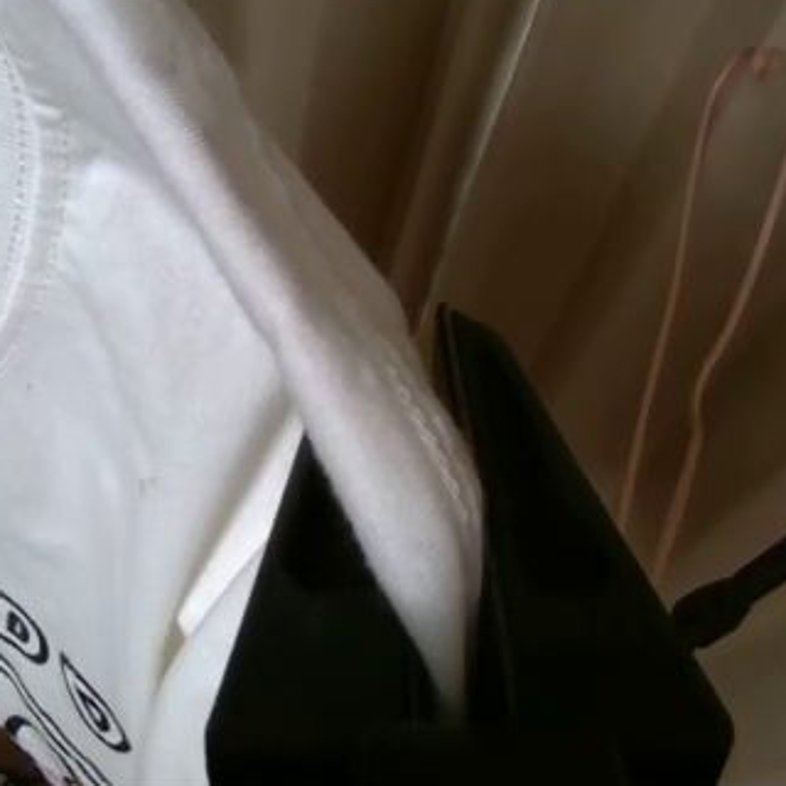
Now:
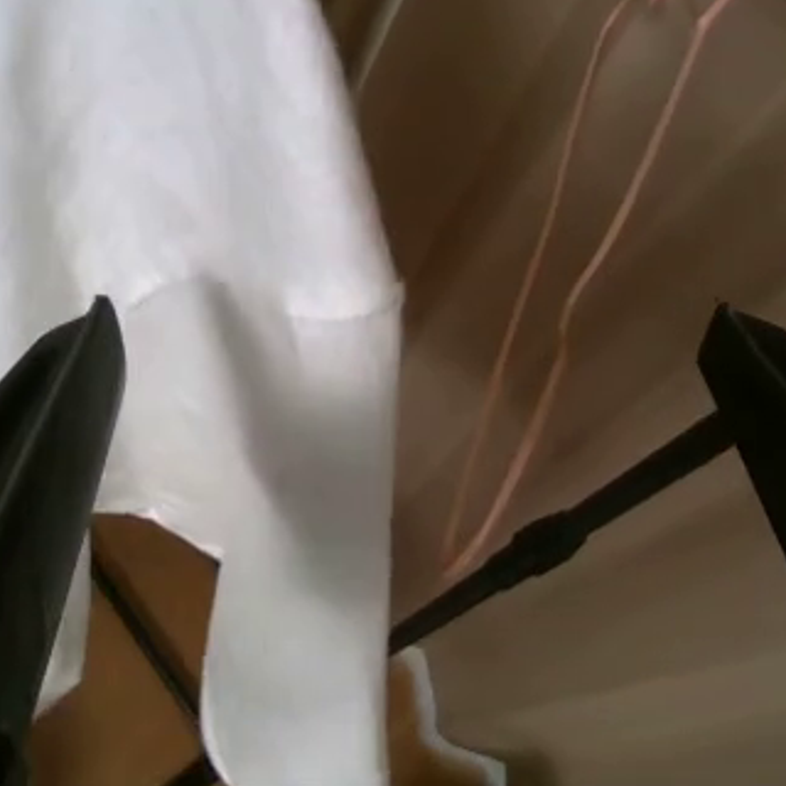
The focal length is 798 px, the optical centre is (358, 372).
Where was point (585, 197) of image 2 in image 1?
[709, 261]
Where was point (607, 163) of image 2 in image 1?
[728, 225]
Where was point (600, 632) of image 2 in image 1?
[780, 711]
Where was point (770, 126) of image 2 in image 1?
out of view
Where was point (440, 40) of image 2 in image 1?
[545, 127]
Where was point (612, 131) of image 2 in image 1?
[729, 194]
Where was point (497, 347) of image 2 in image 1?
[633, 416]
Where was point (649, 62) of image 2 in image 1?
[759, 125]
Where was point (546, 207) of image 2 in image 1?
[669, 274]
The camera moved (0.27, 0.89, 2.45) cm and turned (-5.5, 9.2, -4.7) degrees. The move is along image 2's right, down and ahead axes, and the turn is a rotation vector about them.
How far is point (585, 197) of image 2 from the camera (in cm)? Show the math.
Same point in image 1: (709, 261)
Lens distortion: small
With the camera's turn undone = (709, 261) rotated by (5.5, -9.2, 4.7) degrees = (580, 213)
Disparity in y = 213 - 197 = 16 px
Pixels from centre = 213 - 372 = -159 px
Depth = (focal length * move down - pixels from centre * move ahead) / disparity = (798 * 0.89 - (-159) * 2.45) / 16 = (710.22 - (-389.55)) / 16 = 1099.77 / 16 = 68.7 cm
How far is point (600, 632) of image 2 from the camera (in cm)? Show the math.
Same point in image 1: (780, 711)
Lens distortion: small
With the camera's turn undone = (780, 711) rotated by (5.5, -9.2, 4.7) degrees = (594, 631)
Disparity in x = 594 - 600 = -6 px, too small to triangulate
Depth ≈ 93.3 cm
